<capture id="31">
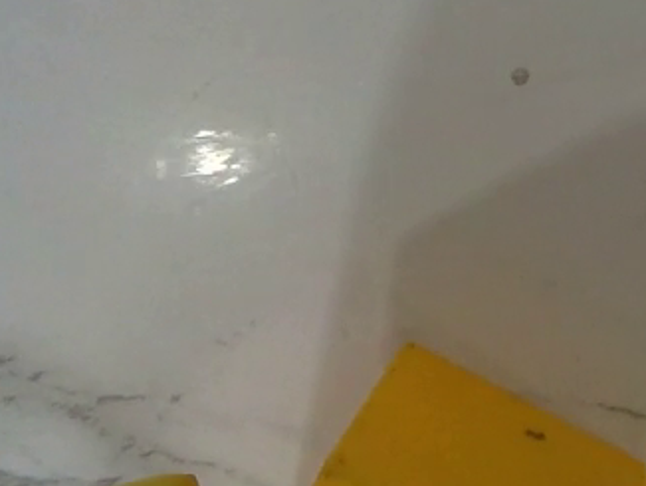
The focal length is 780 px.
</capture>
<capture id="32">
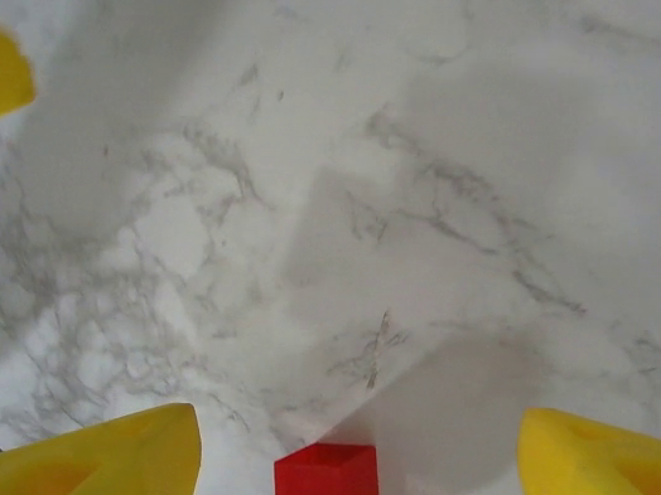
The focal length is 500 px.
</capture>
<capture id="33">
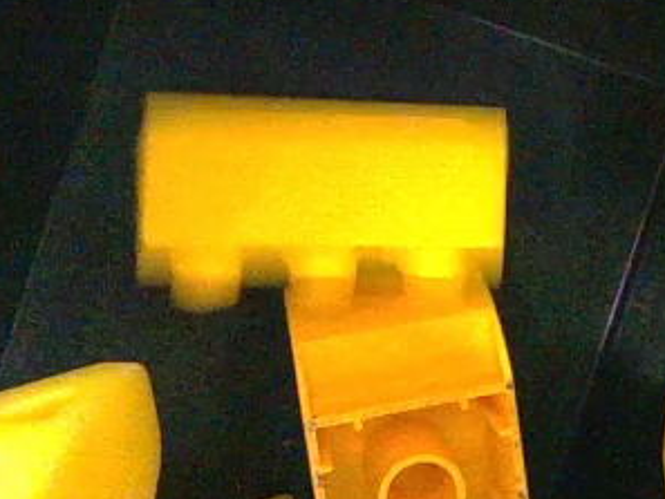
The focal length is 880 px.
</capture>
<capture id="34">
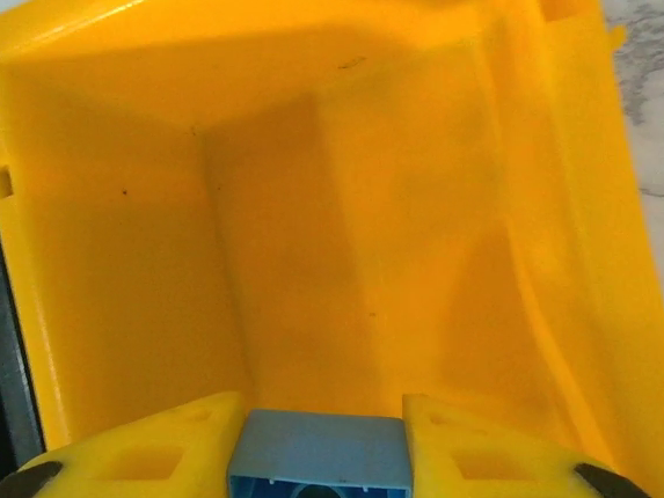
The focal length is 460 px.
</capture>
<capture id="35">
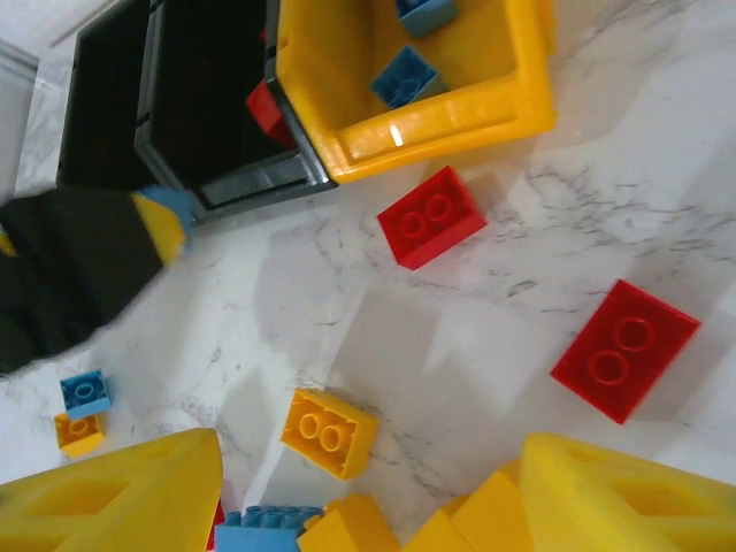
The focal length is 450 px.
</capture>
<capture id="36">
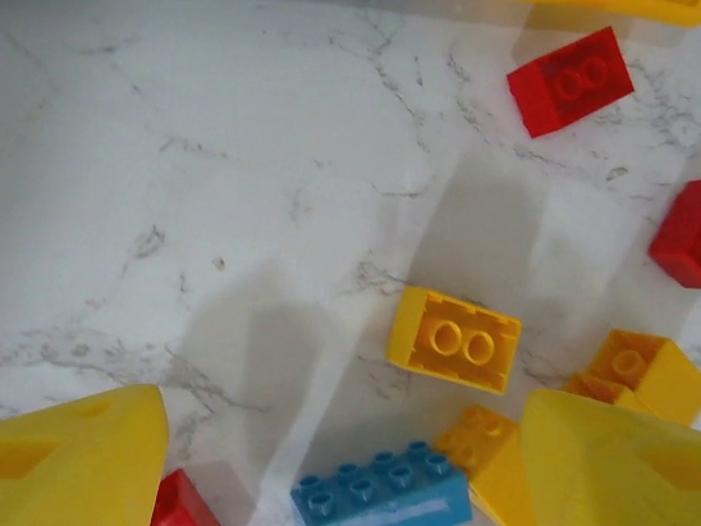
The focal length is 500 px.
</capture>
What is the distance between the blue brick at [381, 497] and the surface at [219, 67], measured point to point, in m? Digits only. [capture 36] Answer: 0.172
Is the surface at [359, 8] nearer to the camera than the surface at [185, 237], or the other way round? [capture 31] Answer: surface at [359, 8]
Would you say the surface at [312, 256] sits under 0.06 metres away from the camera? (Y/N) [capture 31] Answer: N
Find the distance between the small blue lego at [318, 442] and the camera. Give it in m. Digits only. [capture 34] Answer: 0.083
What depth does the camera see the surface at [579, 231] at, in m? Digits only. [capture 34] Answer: 0.069
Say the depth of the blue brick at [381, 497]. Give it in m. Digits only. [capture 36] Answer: 0.184
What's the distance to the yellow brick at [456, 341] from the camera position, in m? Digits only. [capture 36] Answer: 0.201
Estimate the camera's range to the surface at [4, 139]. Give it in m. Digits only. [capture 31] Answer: 0.127
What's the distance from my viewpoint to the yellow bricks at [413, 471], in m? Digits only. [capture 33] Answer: 0.136
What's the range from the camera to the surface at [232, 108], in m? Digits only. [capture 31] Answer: 0.110
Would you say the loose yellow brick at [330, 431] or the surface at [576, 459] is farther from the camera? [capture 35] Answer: loose yellow brick at [330, 431]
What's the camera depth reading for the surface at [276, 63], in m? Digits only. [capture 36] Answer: 0.197
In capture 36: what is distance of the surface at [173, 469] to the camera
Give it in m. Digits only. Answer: 0.186
